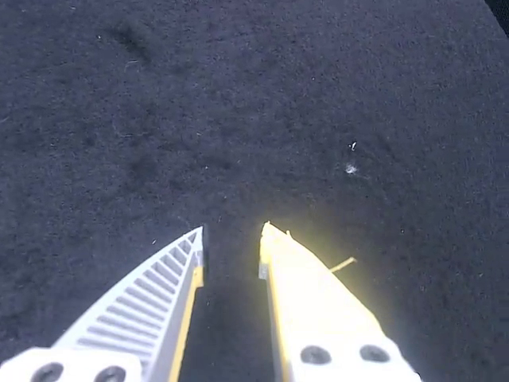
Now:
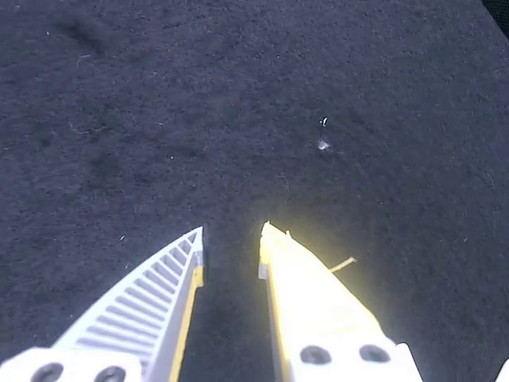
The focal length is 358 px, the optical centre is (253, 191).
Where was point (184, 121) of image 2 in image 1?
[220, 133]
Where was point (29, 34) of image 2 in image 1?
[82, 36]
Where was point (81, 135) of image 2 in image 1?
[123, 138]
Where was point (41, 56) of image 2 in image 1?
[92, 58]
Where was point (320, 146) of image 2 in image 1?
[348, 170]
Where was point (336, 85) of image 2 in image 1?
[367, 111]
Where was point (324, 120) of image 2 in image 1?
[353, 144]
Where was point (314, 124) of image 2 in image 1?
[343, 147]
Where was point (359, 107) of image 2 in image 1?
[387, 134]
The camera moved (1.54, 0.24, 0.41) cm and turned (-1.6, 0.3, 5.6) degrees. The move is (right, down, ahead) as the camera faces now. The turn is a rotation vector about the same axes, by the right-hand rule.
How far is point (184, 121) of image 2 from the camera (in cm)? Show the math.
Match in image 1: (220, 133)
Lens distortion: small
With the camera's turn undone = (220, 133) rotated by (1.6, -0.3, -5.6) degrees = (212, 126)
Disparity in x = 212 - 184 = 28 px
Pixels from centre = 212 - 253 = -41 px
Depth = (focal length × move right - pixels from centre × move ahead) / disparity = (358 × 1.54 - (-41) × 0.41) / 28 = (551.32 - (-16.81)) / 28 = 568.13 / 28 = 20.3 cm
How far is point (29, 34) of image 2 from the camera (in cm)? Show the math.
Match in image 1: (82, 36)
Lens distortion: small
With the camera's turn undone = (82, 36) rotated by (1.6, -0.3, -5.6) degrees = (63, 41)
Disparity in x = 63 - 29 = 34 px
Pixels from centre = 63 - 253 = -190 px
Depth = (focal length × move right - pixels from centre × move ahead) / disparity = (358 × 1.54 - (-190) × 0.41) / 34 = (551.32 - (-77.9)) / 34 = 629.22 / 34 = 18.5 cm
